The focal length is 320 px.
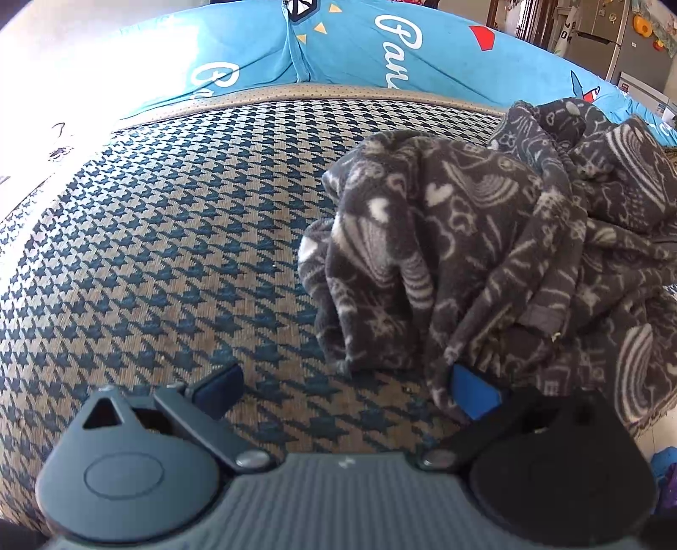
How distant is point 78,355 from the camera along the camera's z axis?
0.145 m

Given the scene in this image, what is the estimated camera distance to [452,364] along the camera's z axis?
12.7cm

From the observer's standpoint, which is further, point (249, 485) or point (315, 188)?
point (315, 188)

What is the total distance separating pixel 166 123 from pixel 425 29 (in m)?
0.431

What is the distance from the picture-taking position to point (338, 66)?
391mm

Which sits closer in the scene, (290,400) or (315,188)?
(290,400)

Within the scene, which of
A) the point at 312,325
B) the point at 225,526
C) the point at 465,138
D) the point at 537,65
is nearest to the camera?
the point at 225,526

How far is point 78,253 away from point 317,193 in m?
0.219

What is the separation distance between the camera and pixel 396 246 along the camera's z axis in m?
0.123

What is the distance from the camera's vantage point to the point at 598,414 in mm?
63

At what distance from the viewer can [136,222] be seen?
224mm

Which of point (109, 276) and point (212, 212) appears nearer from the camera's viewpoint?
point (109, 276)

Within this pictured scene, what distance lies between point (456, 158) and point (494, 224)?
0.110 ft

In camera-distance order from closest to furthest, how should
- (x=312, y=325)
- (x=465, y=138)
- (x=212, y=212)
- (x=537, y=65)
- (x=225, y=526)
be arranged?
1. (x=225, y=526)
2. (x=312, y=325)
3. (x=212, y=212)
4. (x=465, y=138)
5. (x=537, y=65)

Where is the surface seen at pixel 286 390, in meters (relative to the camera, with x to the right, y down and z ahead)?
(-0.029, 0.049, 0.151)

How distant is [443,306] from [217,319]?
0.125 metres

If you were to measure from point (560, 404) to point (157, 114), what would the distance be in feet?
1.713

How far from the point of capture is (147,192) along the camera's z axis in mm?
249

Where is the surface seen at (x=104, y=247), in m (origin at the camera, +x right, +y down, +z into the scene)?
(-0.199, -0.037, 0.204)

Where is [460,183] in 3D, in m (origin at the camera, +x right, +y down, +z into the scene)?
(0.049, -0.046, 0.122)

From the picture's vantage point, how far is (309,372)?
159 millimetres

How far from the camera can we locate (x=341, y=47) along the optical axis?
37.4 cm

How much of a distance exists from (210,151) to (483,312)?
305 mm
